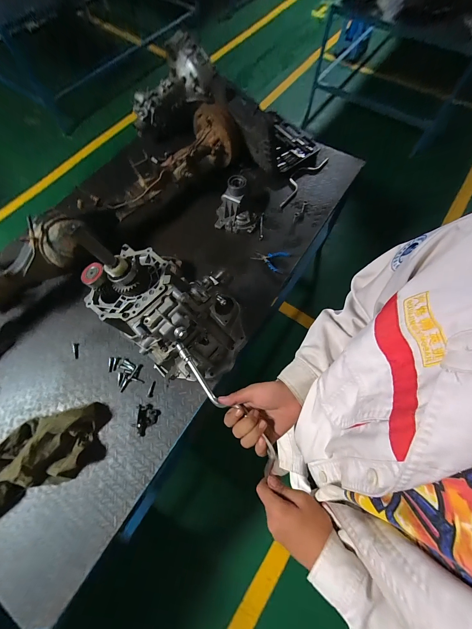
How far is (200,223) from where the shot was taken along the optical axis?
4.061 ft

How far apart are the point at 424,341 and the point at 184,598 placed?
1.693 metres

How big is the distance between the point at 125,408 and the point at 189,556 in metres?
1.027

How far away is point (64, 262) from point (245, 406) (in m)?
0.832

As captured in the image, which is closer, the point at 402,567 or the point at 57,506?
the point at 402,567

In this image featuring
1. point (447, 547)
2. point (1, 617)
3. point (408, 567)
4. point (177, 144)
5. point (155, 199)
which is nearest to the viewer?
point (447, 547)

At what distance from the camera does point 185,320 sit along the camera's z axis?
1.764 feet

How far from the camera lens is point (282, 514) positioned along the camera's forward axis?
378 mm

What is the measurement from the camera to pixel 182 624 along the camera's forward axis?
113.5cm

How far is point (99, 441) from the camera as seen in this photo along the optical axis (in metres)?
0.767

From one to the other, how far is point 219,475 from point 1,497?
34.36 inches

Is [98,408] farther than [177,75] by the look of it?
No

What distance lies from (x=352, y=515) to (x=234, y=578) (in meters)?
1.497

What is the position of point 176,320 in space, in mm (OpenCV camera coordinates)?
(-126, 12, 519)

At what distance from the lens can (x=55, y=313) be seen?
3.172 ft

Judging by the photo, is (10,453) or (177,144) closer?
(10,453)

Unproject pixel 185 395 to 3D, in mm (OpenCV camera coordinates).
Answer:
(-168, 271, 821)

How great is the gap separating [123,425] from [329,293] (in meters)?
1.542

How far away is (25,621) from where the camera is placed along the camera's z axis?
23.91 inches

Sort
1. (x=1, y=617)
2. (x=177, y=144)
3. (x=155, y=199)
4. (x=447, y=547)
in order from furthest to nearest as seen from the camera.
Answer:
(x=177, y=144) > (x=155, y=199) > (x=1, y=617) > (x=447, y=547)

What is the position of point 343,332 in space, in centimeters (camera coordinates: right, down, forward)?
(18.6, 3.1, 42.5)

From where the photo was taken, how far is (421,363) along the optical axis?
0.224 metres

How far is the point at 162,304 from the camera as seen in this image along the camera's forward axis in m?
0.517
